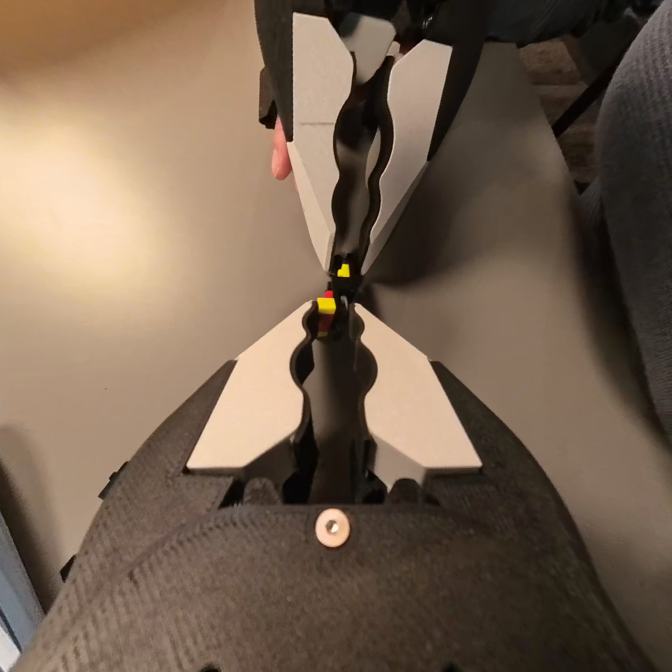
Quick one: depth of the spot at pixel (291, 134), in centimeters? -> 12.3
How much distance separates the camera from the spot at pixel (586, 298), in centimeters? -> 18.9
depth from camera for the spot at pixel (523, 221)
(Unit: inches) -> 7.8
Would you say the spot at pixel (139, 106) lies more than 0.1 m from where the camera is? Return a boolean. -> true
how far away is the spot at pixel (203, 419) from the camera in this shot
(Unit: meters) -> 0.075
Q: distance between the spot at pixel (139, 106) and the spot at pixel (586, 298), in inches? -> 12.4
